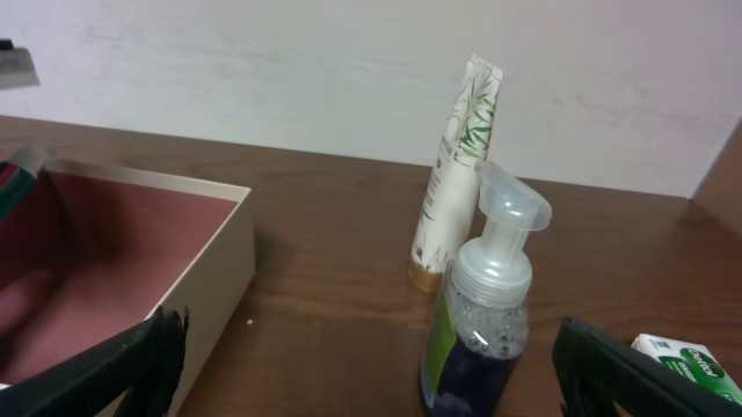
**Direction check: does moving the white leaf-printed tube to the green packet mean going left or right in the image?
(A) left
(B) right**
(B) right

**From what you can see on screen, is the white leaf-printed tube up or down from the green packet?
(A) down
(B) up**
(B) up

